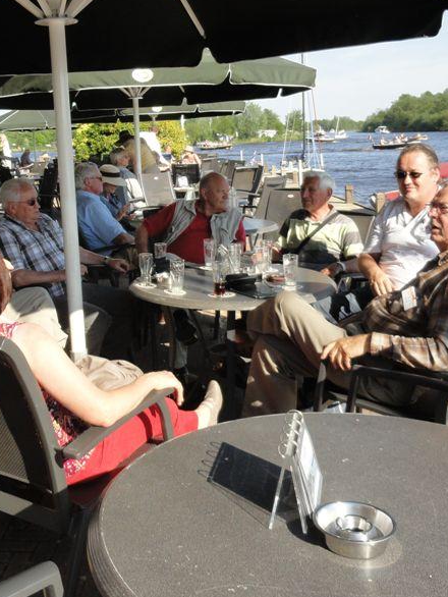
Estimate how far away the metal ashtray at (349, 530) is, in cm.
126.6
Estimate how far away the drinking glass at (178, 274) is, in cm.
326.8
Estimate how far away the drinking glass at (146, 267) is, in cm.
341.0
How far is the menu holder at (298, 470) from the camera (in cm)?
129.4
